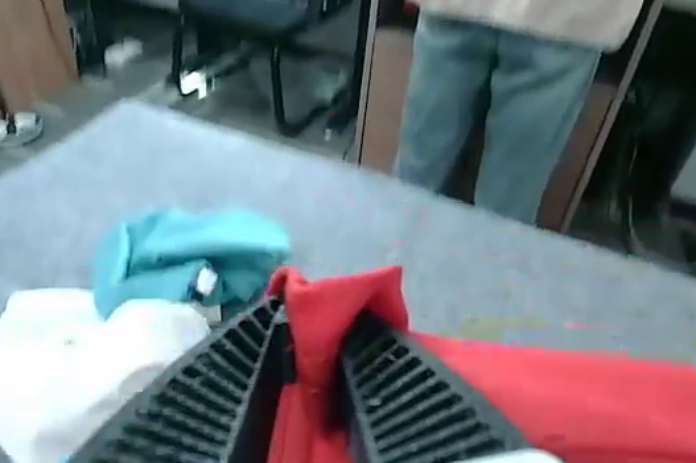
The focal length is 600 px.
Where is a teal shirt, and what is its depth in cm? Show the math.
Position in the image: (189, 256)
Endpoints: (94, 264), (281, 264)
Apparent size = 281 − 94 = 187 px
Actual size ≈ 14.7 cm
Depth = focal length × actual size ÷ apparent size = 600 × 14.7 ÷ 187 = 47.2 cm
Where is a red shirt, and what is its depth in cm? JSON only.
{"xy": [342, 308], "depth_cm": 11.5}
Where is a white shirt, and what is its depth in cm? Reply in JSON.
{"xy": [65, 367], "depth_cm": 37.8}
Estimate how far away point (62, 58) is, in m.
2.245
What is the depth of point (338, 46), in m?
2.367
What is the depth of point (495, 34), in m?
0.989
